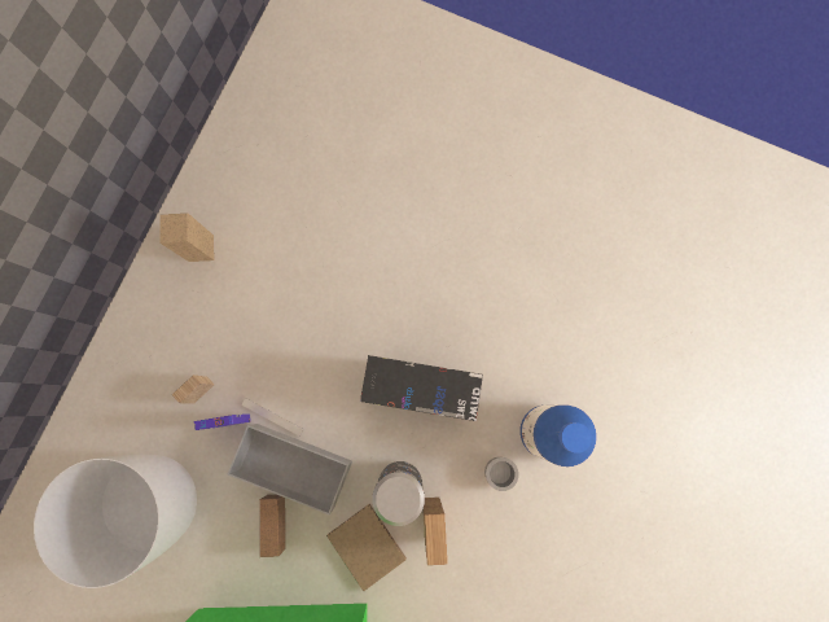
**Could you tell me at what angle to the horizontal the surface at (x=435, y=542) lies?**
0 degrees.

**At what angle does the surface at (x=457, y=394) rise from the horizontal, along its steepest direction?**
0 degrees.

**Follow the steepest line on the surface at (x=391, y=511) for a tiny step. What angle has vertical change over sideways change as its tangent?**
0 degrees.

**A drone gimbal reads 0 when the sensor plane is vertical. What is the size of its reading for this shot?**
81 degrees.

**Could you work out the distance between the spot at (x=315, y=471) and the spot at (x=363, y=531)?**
0.093 metres.

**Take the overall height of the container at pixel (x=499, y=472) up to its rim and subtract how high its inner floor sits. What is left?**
0.024 metres.

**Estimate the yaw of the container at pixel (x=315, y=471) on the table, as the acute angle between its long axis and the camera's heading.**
72 degrees.

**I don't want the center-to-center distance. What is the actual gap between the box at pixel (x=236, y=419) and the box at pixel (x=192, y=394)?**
0.033 metres.

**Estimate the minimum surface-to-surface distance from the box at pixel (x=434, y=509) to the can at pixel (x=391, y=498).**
0.005 metres.

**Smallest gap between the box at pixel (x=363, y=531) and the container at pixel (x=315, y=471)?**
0.020 metres.

